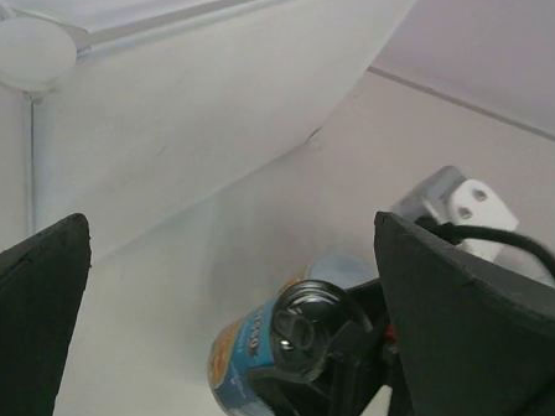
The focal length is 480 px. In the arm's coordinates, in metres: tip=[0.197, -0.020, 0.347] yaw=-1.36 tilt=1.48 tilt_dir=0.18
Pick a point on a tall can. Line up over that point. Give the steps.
Tall can: pixel (281, 339)
Where the gripper would land: (110, 400)
Error right in the picture: about 0.087 m
Error up in the picture: about 0.013 m
Picture right, in the arm's axes = (cos(yaw), sin(yaw)) = (cos(-1.36), sin(-1.36)) = (0.209, -0.978)
Picture up, in the arm's axes = (-sin(yaw), cos(yaw)) = (0.978, 0.209)
Move = error right * picture right + error up * picture up = 0.087 * (0.209, -0.978) + 0.013 * (0.978, 0.209) = (0.031, -0.082) m
New position = tip + move = (0.197, -0.020) + (0.031, -0.082) = (0.228, -0.102) m
Length of the move = sqrt(0.031^2 + (-0.082)^2) = 0.088 m
Lined up to begin with (within 0.02 m)? 0.088 >= 0.02, so no
